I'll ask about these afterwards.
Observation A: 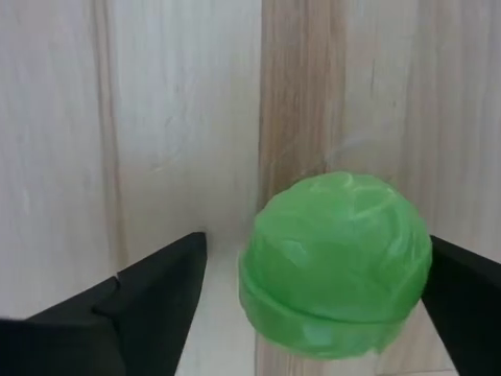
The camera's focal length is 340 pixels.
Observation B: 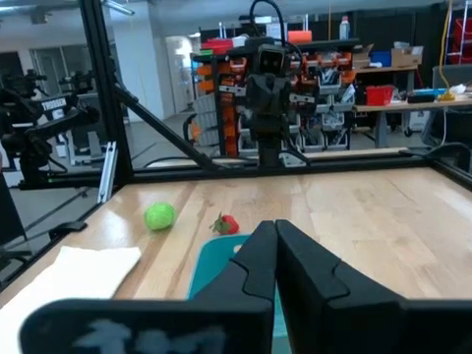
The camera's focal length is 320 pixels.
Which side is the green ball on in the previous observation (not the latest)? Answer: right
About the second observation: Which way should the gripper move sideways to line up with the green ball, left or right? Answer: left
